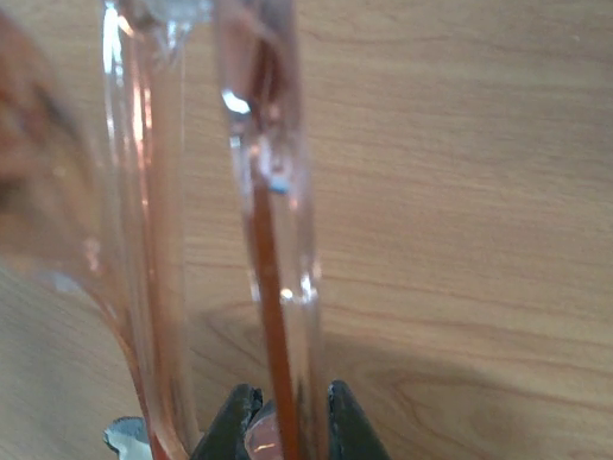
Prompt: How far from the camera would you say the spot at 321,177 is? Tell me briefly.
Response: 230 millimeters, roughly.

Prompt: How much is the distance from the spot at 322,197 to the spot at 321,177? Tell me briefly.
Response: 10 millimeters

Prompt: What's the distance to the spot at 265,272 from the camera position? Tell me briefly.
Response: Maybe 226 millimeters.

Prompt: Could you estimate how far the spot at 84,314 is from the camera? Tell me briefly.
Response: Looks like 271 millimeters.

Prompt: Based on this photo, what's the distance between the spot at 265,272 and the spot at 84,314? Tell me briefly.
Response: It's about 126 millimeters.

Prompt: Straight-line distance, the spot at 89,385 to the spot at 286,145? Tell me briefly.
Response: It's about 178 millimeters.

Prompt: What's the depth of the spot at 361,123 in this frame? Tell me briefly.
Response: Roughly 228 millimeters from the viewpoint.

